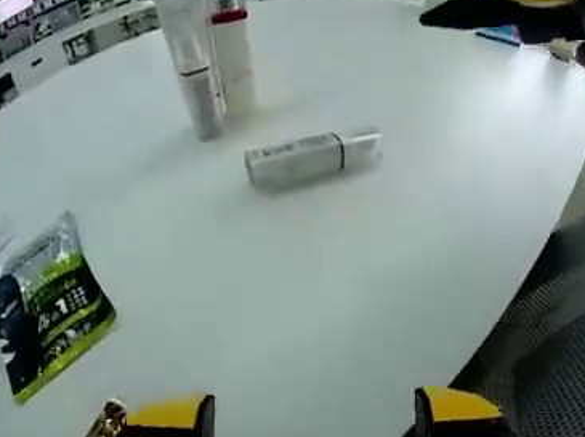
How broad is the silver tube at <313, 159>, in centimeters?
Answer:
3.9 cm
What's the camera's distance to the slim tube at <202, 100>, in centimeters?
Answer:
31.3 cm
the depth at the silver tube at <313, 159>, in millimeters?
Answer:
278 mm
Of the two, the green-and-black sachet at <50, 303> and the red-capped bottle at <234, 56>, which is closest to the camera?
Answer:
the green-and-black sachet
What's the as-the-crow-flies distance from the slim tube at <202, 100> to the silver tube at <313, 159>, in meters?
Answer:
0.139 m
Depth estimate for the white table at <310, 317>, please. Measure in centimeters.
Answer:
20.3 cm
